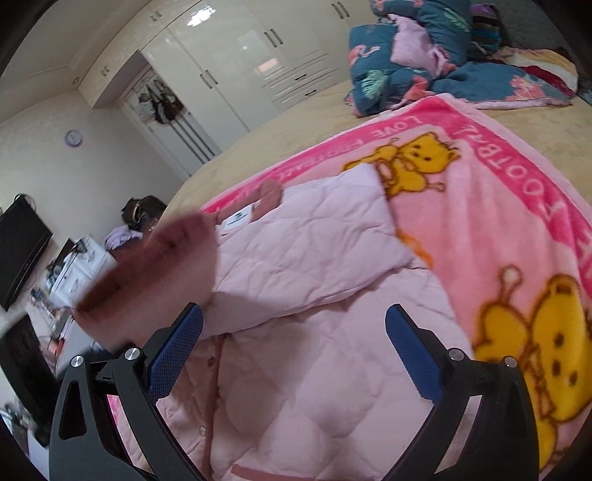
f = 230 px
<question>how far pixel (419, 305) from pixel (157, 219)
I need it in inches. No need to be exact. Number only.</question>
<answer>87</answer>
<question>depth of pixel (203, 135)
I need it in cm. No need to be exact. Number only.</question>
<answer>277</answer>
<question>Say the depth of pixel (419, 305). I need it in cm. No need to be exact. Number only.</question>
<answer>17</answer>
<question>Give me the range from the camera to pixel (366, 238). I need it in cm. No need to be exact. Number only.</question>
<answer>23</answer>
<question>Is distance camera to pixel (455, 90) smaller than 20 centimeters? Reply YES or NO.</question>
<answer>NO.</answer>
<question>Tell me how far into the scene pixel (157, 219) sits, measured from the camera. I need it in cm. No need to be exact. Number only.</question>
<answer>186</answer>
